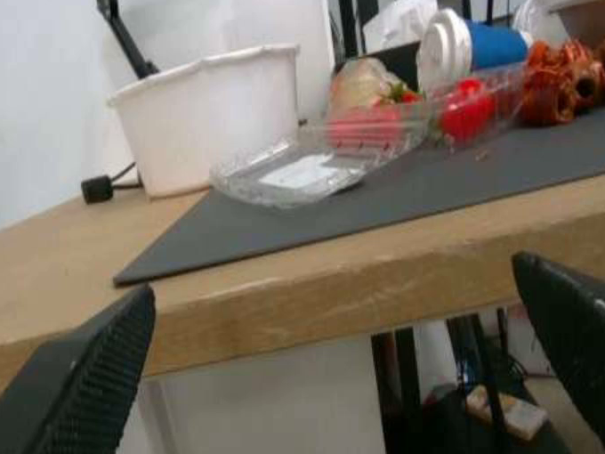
Prompt: Is the point at (319, 191) further away from the camera than the point at (196, 357)? Return a boolean.
Response: true

Prompt: What's the z-distance of the point at (395, 53) from the camera? [cm] Round it. Leave out the unit.
Response: 67

Prompt: Next, the distance between the point at (60, 165) and the point at (196, 357). [cm] Round it. Leave out the unit.
Response: 80

Prompt: Tell me the distance from the viewpoint to the point at (425, 306). [cm] Round it. Leave out the unit.
Response: 17

Prompt: Answer this for the image: the point at (60, 165) closer to the camera than the point at (229, 68)? Return a boolean.
Response: false

Prompt: i need the depth for the point at (238, 354)
[cm] Round it. Leave out the unit.
Response: 18

